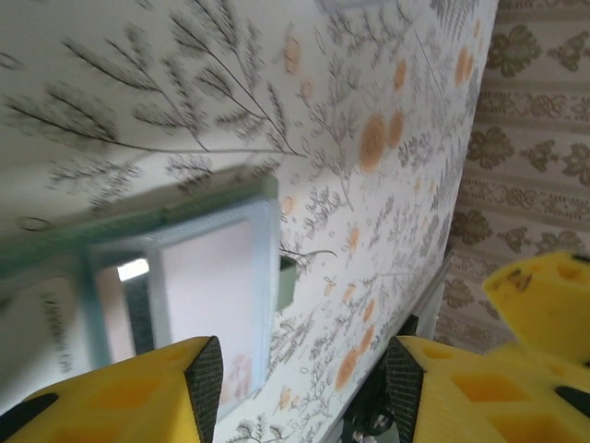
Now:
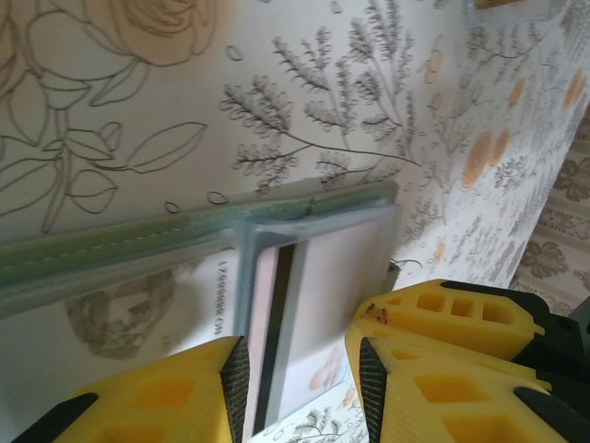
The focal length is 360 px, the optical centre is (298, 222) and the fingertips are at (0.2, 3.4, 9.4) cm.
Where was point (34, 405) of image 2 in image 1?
out of view
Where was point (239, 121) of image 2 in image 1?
[40, 136]
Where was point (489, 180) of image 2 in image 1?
[392, 161]
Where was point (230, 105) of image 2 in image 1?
[22, 120]
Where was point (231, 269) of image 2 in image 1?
[65, 298]
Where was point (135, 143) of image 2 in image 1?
out of view
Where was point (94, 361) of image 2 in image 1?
out of view
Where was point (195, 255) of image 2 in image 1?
[5, 291]
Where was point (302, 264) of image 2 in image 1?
[163, 277]
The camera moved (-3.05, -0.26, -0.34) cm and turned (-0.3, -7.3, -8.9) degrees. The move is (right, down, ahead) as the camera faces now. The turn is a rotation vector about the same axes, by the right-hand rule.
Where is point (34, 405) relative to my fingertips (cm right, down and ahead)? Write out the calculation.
Match in image 1: out of view, so can't triangulate
Depth by eye: about 7.5 cm
Right of the camera = (x - centre x) * depth / focal length = (34 - 298) * 7.5 / 360 = -5.5 cm
Down from the camera = (y - centre y) * depth / focal length = (405 - 222) * 7.5 / 360 = 3.8 cm
From the fingertips = (right, down, depth) - fingertips = (-5.5, 3.8, 7.5) - (0.2, 3.4, 9.4) = (-5.7, 0.4, -1.9) cm
Would the fingertips close on that exact spot? no
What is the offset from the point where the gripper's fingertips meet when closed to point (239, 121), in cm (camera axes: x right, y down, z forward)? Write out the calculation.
Match in image 1: (40, 136)
Lens distortion: small
With the camera's turn undone = (40, 136) rotated by (0.3, 7.3, 8.9) degrees = (118, 108)
Shift in x = 118 - 239 = -121 px
Pixels from centre = 118 - 298 = -180 px
Depth = (focal length * move right - pixels from centre * move ahead) / shift = (360 * (-3.05) - (-180) * (-0.34)) / (-121) = (-1098 - 61.2) / (-121) = -1159.2 / (-121) = 9.6 cm
Right of the camera = (x - centre x) * depth / focal length = (239 - 298) * 9.6 / 360 = -1.6 cm
Down from the camera = (y - centre y) * depth / focal length = (121 - 222) * 9.6 / 360 = -2.7 cm
From the fingertips = (right, down, depth) - fingertips = (-1.6, -2.7, 9.6) - (0.2, 3.4, 9.4) = (-1.8, -6.1, 0.2) cm
Would the fingertips close on that exact spot? no
